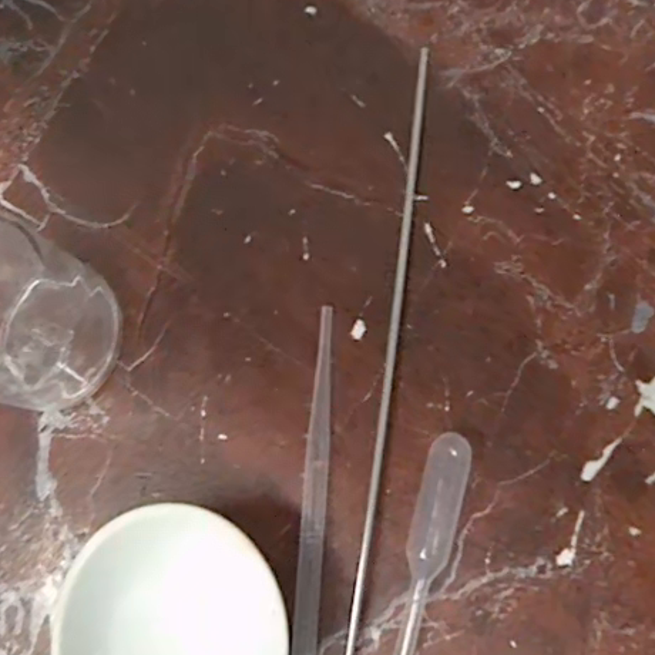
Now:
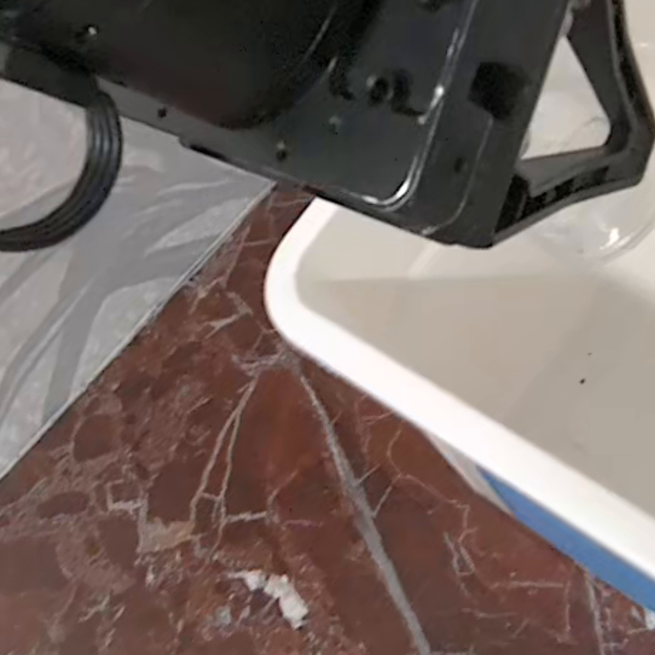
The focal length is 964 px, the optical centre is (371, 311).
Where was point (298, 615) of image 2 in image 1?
out of view
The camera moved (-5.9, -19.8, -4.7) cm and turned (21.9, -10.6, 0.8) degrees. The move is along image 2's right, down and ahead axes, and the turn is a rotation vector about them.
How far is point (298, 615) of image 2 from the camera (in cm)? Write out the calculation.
Same point in image 1: out of view, so can't triangulate
Estimated depth ≈ 48.9 cm
